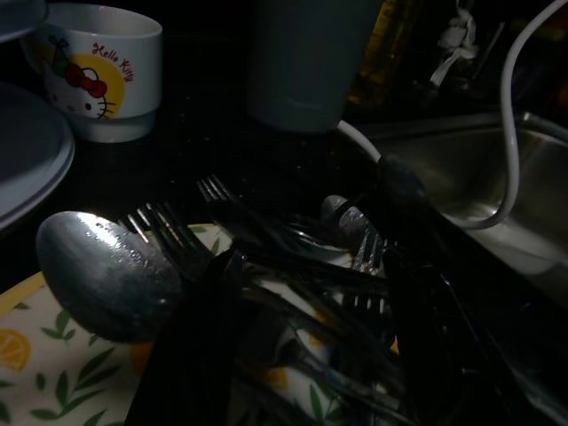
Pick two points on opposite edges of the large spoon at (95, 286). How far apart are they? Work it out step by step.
Real span ≈ 3.8 cm
Opposite edges: (76, 320), (128, 231)
Span in the image = √((128 − 76)² + (320 − 231)²) = 103 px
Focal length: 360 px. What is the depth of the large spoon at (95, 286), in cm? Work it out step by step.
Depth = focal length × real span ÷ span in the image = 360 × 3.8 ÷ 103 = 13.3 cm
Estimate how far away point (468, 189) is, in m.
0.673
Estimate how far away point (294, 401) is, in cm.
13.2
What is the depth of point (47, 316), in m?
0.136
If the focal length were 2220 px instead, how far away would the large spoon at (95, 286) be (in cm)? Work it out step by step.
Depth = focal length × real span ÷ span in the image = 2220 × 3.8 ÷ 103 = 81.9 cm
